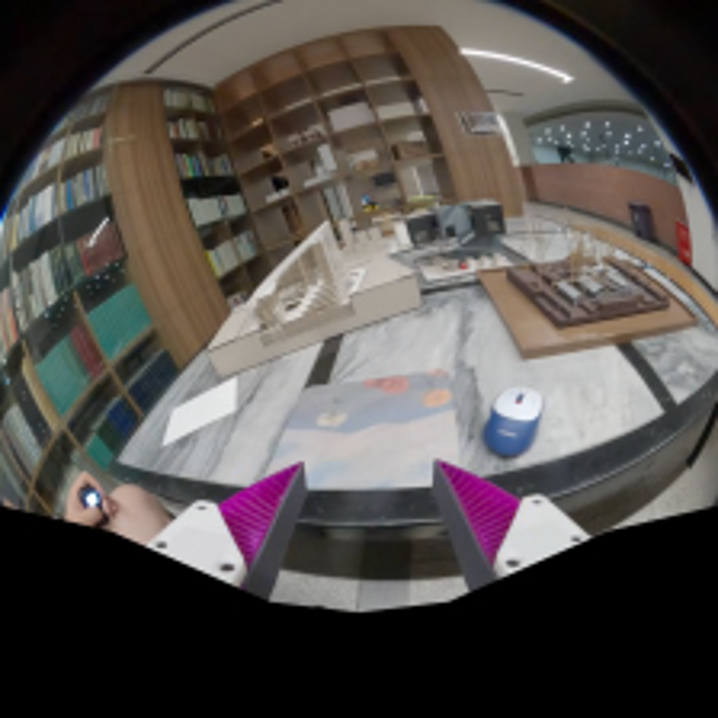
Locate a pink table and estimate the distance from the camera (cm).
I can't answer that: there isn't a pink table in the photo.
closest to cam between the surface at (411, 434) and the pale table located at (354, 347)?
the surface at (411, 434)
